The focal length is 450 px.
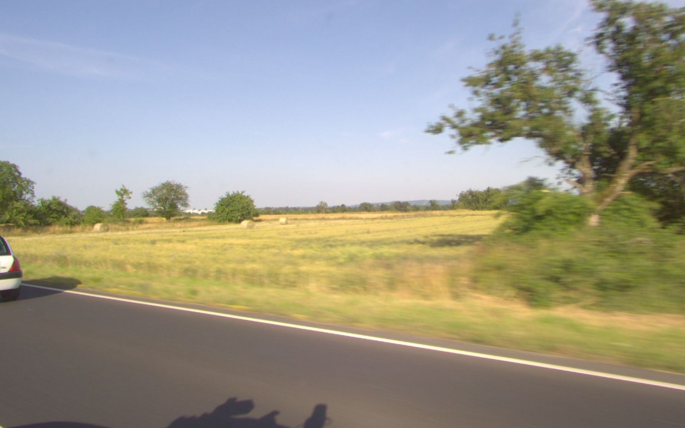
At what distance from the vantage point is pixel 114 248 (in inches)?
885

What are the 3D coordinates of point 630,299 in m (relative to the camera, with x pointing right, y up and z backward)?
(5.43, -1.54, -8.13)

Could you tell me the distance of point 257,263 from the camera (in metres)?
15.5

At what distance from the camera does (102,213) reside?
73474mm

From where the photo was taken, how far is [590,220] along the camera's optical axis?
1457 centimetres

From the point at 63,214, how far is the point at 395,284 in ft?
243

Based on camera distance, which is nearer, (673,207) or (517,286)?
(517,286)

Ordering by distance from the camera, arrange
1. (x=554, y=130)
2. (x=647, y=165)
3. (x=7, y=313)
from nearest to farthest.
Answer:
1. (x=7, y=313)
2. (x=554, y=130)
3. (x=647, y=165)

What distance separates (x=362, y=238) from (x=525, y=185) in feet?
49.2

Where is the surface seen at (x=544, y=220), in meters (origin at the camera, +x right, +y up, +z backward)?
(6.69, -0.19, -14.44)

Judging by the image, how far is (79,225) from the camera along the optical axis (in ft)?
232

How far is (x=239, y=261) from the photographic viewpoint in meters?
16.4

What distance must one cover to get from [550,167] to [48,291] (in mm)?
15341

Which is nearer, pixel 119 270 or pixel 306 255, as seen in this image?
pixel 119 270

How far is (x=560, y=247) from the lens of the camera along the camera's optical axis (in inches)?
419

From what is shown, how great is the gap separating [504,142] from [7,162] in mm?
79461

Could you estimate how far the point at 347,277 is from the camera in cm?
1177

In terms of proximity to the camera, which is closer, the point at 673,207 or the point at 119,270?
the point at 119,270

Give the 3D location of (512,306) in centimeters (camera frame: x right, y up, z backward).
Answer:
(342, -179, -880)

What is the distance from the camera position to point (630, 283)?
328 inches

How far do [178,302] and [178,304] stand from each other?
18 centimetres

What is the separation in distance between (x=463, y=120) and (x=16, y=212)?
64.4 m

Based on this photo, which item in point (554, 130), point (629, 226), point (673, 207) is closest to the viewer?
point (629, 226)
